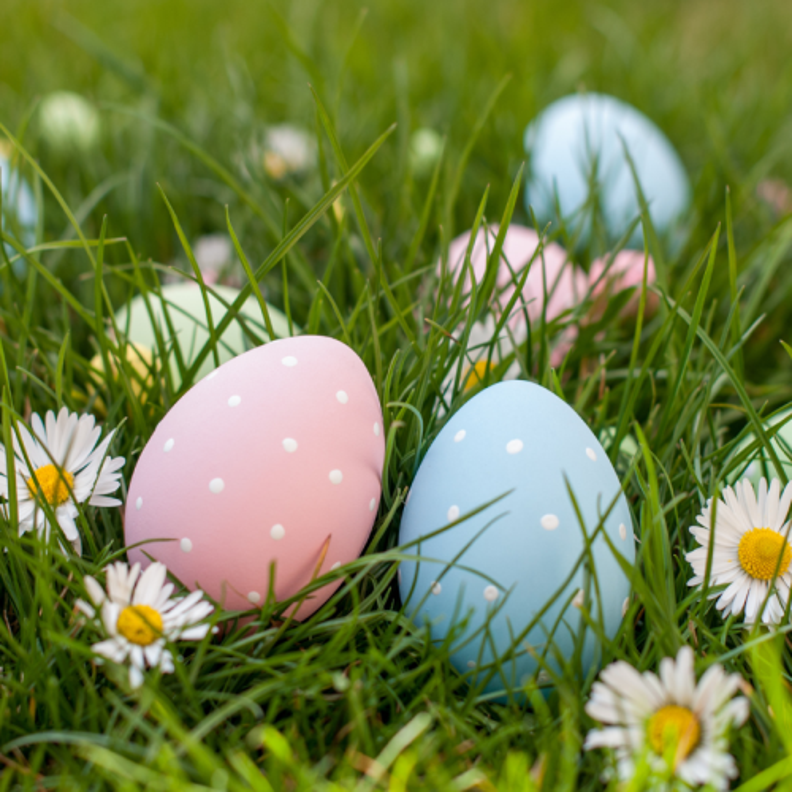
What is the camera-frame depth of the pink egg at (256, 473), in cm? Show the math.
Edges: (256, 347), (254, 608)
Actual size across the view: about 4.7 cm
Size in the image = sqrt((256 - 254)^2 + (608 - 347)^2) = 261 px
Focal length: about 1920 px
Depth = focal length * actual size / size in the image = 1920 * 4.7 / 261 = 34.6 cm
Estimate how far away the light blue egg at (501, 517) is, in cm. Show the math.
Edges: (515, 381), (515, 689)
Actual size across the view: about 5.5 cm
Size in the image = 689 - 381 = 308 px
Depth = focal length * actual size / size in the image = 1920 * 5.5 / 308 = 34.3 cm
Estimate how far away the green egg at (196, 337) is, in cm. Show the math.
Edges: (149, 363), (270, 304)
Actual size across the view: about 2.8 cm
Size in the image = sqrt((270 - 149)^2 + (363 - 304)^2) = 135 px
Depth = focal length * actual size / size in the image = 1920 * 2.8 / 135 = 39.8 cm
